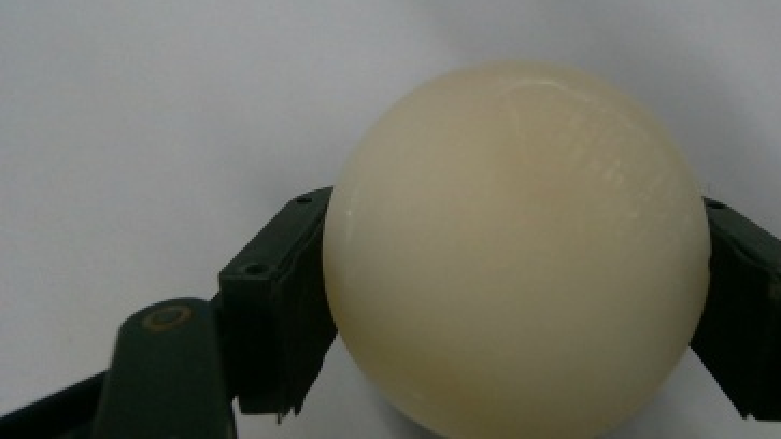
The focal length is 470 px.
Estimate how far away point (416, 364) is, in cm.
7.0
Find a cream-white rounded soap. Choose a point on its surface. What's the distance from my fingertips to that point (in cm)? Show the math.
Where the fingertips would meet: pixel (492, 207), depth: about 11.2 cm
Cream-white rounded soap: pixel (517, 235), depth: about 6.7 cm
Ahead = object depth - fingertip depth = 6.7 - 11.2 = -4.5 cm
Right of the fingertips: about 0.0 cm
Down from the fingertips: about 0.1 cm
Total distance = sqrt(ahead^2 + right^2 + down^2) = sqrt((-4.5)^2 + 0.0^2 + 0.1^2) = 4.5 cm
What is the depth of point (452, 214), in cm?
6.8
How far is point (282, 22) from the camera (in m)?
0.127
